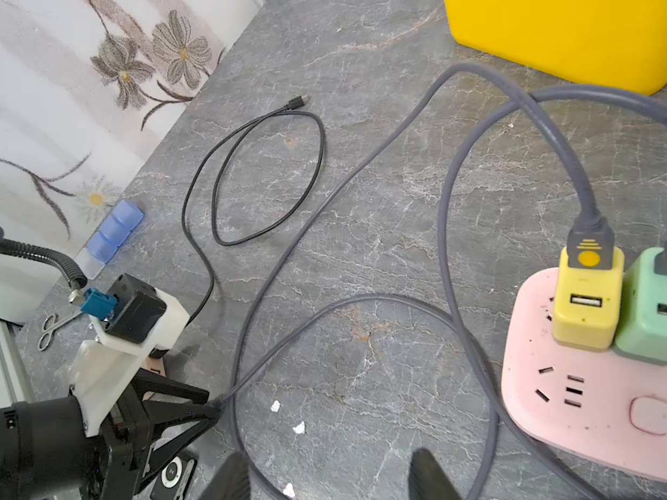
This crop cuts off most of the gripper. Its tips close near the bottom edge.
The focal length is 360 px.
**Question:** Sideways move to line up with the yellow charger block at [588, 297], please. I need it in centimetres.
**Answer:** Around 12.4 cm right.

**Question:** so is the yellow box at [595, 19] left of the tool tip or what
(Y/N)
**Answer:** N

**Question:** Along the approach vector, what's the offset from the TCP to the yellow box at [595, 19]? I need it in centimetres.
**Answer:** Looks like 23.6 cm.

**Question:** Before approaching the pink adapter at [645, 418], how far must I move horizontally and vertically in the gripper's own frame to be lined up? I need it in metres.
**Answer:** Move the gripper 0.155 m right and 0.051 m down.

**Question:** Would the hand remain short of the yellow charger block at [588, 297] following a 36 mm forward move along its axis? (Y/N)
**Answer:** Y

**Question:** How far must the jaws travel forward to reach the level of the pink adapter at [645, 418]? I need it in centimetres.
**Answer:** Close to 6.5 cm.

